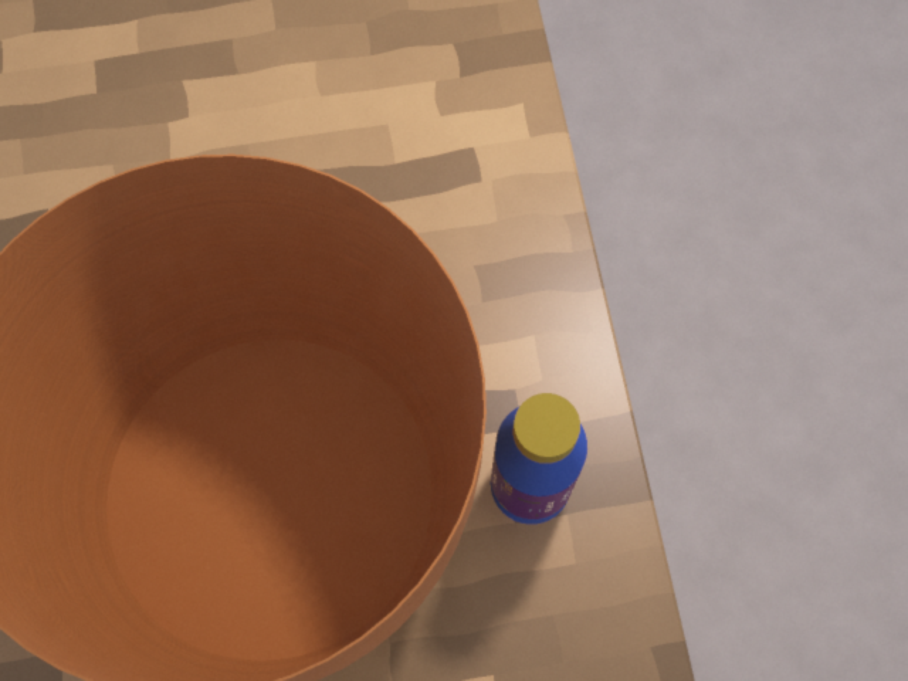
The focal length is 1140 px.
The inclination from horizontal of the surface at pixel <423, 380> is 75°.
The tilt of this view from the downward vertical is 20°.
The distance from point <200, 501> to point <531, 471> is 20.1 centimetres.
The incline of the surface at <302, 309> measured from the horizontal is 74°.
